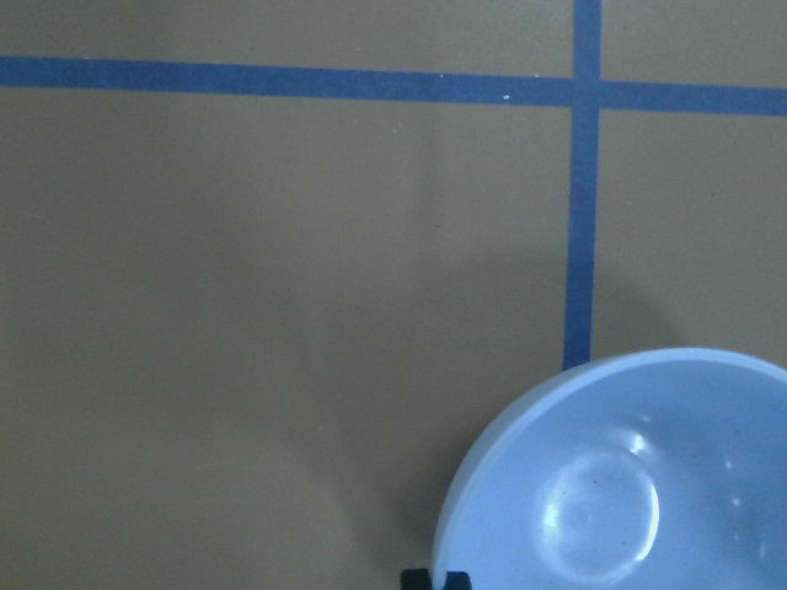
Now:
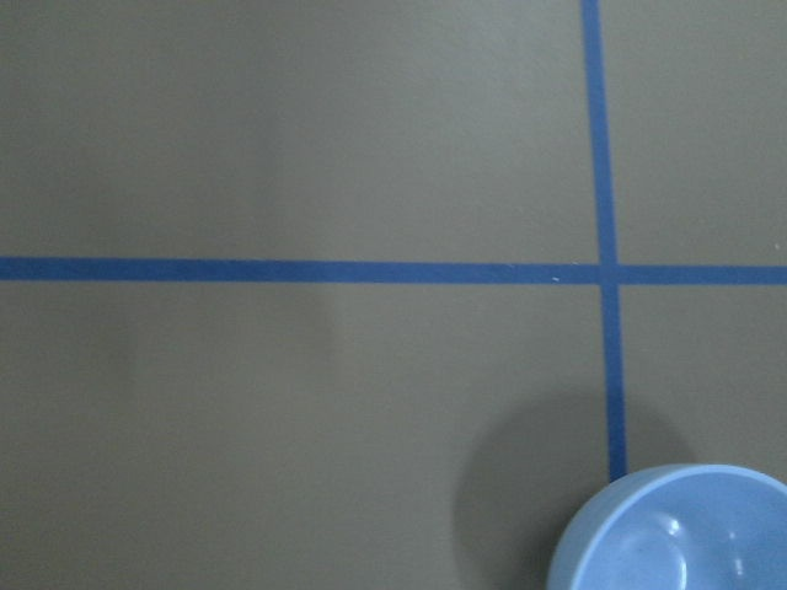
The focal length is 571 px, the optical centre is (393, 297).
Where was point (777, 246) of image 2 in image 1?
out of view
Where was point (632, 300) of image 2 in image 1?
[619, 132]
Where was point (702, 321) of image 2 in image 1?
[716, 168]
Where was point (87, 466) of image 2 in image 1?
out of view
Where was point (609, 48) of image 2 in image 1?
out of view
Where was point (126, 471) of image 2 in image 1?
out of view
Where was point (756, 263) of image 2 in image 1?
out of view
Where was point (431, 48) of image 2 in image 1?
out of view
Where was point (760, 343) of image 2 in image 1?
out of view
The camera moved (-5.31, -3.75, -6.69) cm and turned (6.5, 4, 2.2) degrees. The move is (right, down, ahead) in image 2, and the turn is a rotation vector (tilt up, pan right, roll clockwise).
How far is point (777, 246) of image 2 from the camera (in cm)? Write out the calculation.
Match in image 1: out of view, so can't triangulate
Estimated depth ≈ 28.5 cm
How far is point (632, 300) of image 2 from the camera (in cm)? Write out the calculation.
Match in image 1: (619, 132)
Lens distortion: small
Corrected for the turn = (619, 132) rotated by (-6.5, -4, -2.2) degrees = (564, 196)
Disparity in y = 196 − 300 = -104 px
Pixels from centre = 196 − 297 = -101 px
Depth = (focal length × move down − pixels from centre × move ahead) / disparity = (571 × (-3.75) − (-101) × (-6.69)) / (-104) = (-2141.25 − 675.69) / (-104) = -2816.94 / (-104) = 27.1 cm
